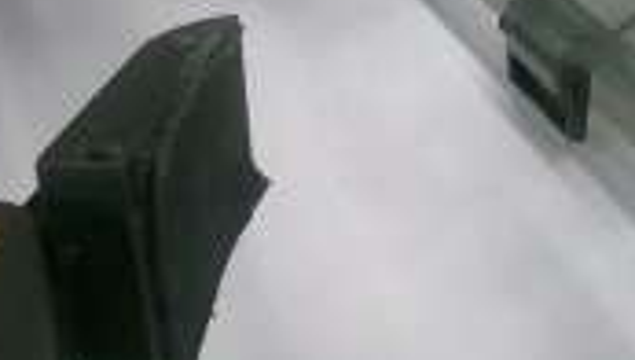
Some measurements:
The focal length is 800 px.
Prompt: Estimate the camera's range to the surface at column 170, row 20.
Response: 269 mm

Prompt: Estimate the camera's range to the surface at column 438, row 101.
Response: 212 mm

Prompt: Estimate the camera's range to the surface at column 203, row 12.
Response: 264 mm

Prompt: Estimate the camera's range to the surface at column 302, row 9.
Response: 248 mm

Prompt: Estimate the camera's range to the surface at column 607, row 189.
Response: 181 mm

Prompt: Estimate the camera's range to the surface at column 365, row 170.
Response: 209 mm

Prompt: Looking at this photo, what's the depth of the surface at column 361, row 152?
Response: 212 mm

